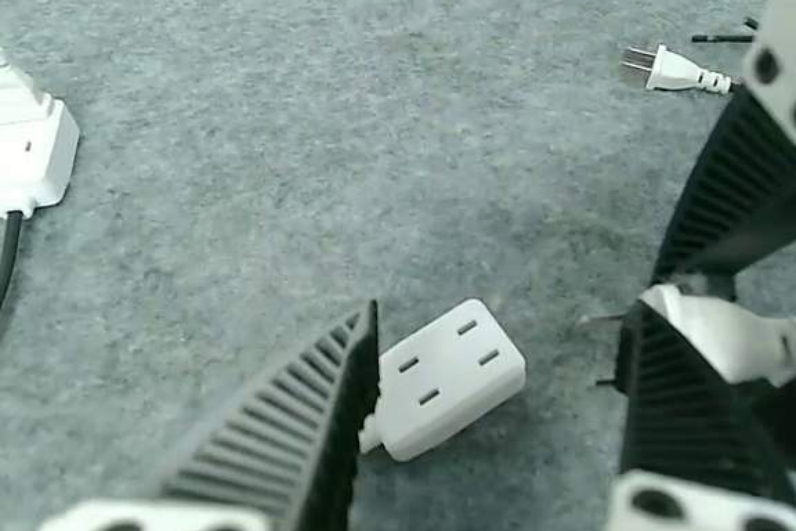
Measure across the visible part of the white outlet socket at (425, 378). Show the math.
Real size ≈ 2.9 cm
Opposite edges: (401, 342), (460, 431)
Apparent size = √((460 − 401)² + (431 − 342)²) = 107 px
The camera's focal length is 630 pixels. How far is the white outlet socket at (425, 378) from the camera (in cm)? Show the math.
Depth = focal length × real size / apparent size = 630 × 2.9 / 107 = 17.1 cm
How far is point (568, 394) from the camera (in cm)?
19.4
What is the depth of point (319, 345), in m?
0.11
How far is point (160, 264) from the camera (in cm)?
20.8
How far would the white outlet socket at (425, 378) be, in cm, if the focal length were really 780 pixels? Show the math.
Depth = focal length × real size / apparent size = 780 × 2.9 / 107 = 21.1 cm
